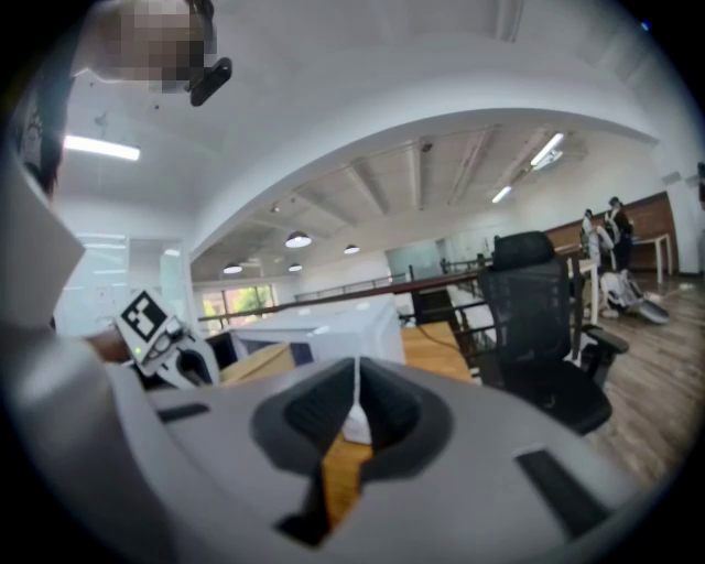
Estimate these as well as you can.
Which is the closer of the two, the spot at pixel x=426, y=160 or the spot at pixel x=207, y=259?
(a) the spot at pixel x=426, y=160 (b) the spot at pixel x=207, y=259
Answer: a
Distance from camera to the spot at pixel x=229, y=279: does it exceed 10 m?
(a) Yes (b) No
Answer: b
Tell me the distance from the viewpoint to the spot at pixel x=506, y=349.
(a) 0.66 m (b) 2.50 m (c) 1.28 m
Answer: a
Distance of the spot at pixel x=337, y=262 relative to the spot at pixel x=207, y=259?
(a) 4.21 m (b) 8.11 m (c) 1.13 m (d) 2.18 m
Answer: a
